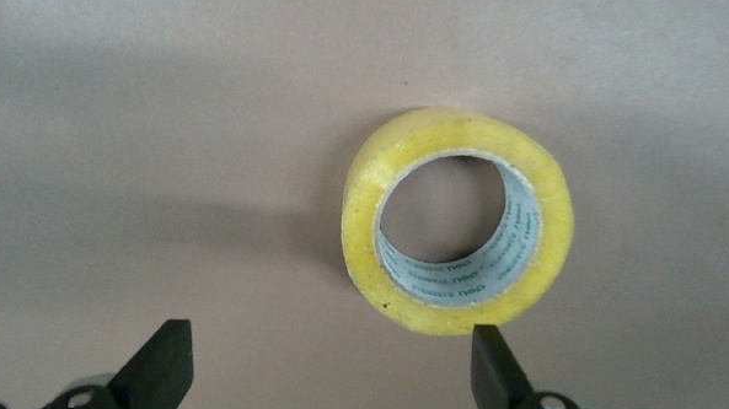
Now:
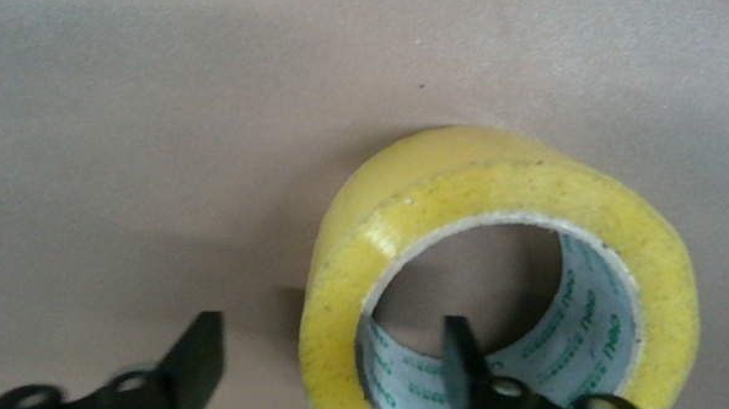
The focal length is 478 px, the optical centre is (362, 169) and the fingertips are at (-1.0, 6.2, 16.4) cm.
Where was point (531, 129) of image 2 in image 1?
[477, 106]
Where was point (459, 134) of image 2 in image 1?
[428, 109]
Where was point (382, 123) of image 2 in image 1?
[383, 107]
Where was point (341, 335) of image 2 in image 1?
[365, 227]
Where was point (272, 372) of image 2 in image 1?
[313, 276]
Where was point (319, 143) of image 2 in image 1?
[344, 122]
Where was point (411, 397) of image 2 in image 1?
[410, 276]
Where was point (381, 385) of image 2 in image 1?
[390, 264]
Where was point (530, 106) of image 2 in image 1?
[475, 91]
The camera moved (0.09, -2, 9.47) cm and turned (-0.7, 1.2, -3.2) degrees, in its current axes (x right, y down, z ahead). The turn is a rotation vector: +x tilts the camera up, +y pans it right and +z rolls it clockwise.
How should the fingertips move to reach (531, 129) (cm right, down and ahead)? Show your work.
Match in image 1: (477, 106)
Lens distortion: small
With the camera's turn undone = (477, 106) rotated by (0.7, -1.2, 3.2) degrees = (470, 107)
Disparity in x = 470 - 531 = -61 px
Pixels from centre = 470 - 362 = 108 px
Depth = (focal length × move right - pixels from centre × move ahead) / disparity = (478 × 0.09 - 108 × 9.47) / (-61) = (43.02 - 1022.76) / (-61) = -979.74 / (-61) = 16.1 cm
Right of the camera = (x - centre x) × depth / focal length = (531 - 362) × 16.1 / 478 = 5.7 cm
Down from the camera = (y - centre y) × depth / focal length = (129 - 169) × 16.1 / 478 = -1.3 cm
Offset = (right, down, depth) - fingertips = (5.7, -1.3, 16.1) - (-1.0, 6.2, 16.4) = (6.7, -7.5, -0.3) cm
Between the fingers? no
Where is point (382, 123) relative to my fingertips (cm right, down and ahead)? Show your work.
Match in image 1: (383, 107)
Lens distortion: small
With the camera's turn undone = (383, 107) rotated by (0.7, -1.2, 3.2) degrees = (377, 102)
Disparity in y = 102 - 123 = -21 px
Pixels from centre = 102 - 169 = -67 px
Depth = (focal length × move down - pixels from centre × move ahead) / disparity = (478 × (-2) - (-67) × 9.47) / (-21) = (-956 - (-634.49)) / (-21) = -321.51 / (-21) = 15.3 cm
Right of the camera = (x - centre x) × depth / focal length = (382 - 362) × 15.3 / 478 = 0.6 cm
Down from the camera = (y - centre y) × depth / focal length = (123 - 169) × 15.3 / 478 = -1.5 cm
Offset = (right, down, depth) - fingertips = (0.6, -1.5, 15.3) - (-1.0, 6.2, 16.4) = (1.6, -7.7, -1.1) cm
Between the fingers? no
